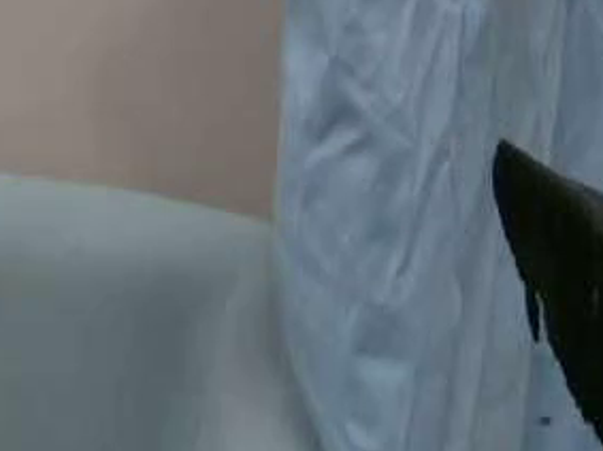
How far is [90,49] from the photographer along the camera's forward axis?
66.6cm

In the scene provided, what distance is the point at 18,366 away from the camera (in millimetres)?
596

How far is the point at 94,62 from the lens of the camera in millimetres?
670

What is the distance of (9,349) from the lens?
59.3 centimetres

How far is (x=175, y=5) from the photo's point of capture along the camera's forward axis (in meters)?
0.676

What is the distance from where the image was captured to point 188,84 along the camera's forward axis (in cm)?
69.5

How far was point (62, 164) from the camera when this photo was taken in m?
0.684

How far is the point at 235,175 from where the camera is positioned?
2.375ft

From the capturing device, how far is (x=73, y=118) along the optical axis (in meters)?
0.677
